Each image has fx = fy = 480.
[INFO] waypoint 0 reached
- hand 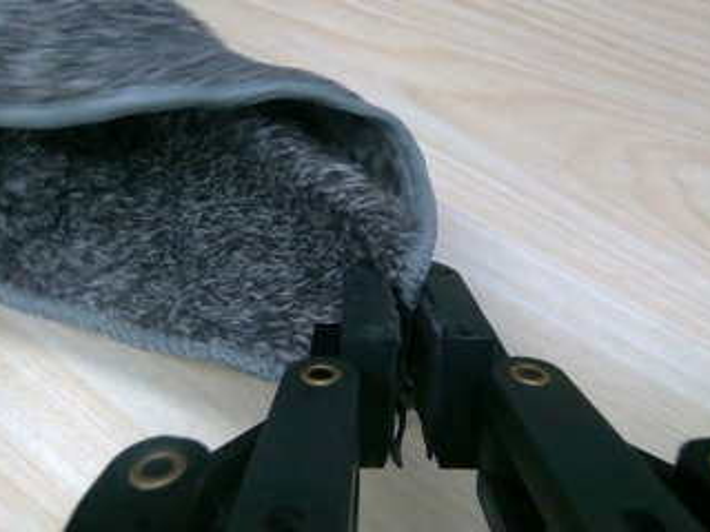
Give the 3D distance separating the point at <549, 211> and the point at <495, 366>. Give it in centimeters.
8.8
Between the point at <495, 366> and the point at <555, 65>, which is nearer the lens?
point at <495, 366>
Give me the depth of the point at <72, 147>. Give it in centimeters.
13.5
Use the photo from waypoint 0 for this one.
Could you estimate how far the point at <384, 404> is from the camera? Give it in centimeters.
7.4
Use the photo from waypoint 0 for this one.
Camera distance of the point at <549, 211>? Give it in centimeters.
14.5
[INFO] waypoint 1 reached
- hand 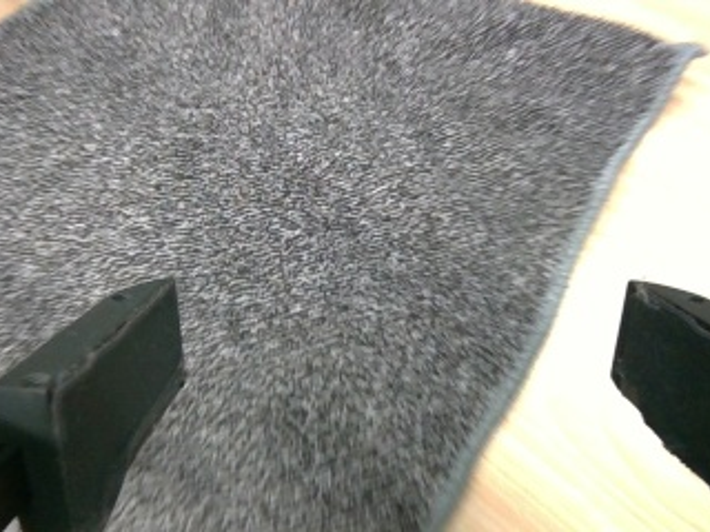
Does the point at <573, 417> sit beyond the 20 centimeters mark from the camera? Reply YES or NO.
NO
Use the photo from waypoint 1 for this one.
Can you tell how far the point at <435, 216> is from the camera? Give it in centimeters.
17.5
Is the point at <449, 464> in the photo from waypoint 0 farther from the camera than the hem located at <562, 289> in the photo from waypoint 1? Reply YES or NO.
NO
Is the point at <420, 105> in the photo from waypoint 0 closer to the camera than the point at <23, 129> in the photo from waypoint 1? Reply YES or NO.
YES
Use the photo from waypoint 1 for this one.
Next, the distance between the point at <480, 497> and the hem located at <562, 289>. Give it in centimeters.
7.2
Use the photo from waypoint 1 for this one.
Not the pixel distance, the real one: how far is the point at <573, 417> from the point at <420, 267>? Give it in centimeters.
6.6
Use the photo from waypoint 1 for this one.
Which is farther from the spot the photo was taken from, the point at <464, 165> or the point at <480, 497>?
point at <464, 165>
